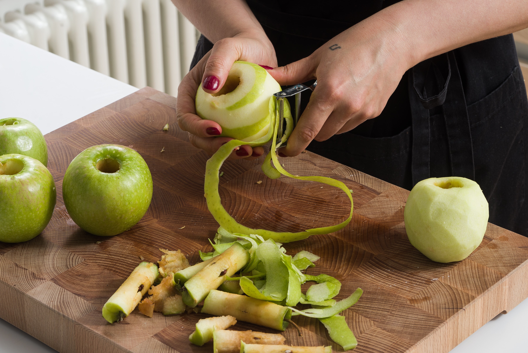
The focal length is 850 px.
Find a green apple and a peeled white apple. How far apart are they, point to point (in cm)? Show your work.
Green apple: pixel (106, 188), depth ≈ 73.7 cm
Peeled white apple: pixel (446, 217), depth ≈ 72.9 cm
Offset in the image plane ≈ 29.3 cm
Depth offset = 73.7 - 72.9 = 0.8 cm
Straight-line distance = √(offset in the image plane² + depth offset²) = √(29.3² + 0.8²) = 29.3 cm
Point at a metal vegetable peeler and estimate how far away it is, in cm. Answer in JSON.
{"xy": [281, 104], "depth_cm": 78.3}
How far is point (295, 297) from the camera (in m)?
0.691
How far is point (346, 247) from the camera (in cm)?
77.2
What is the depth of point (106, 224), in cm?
75.1
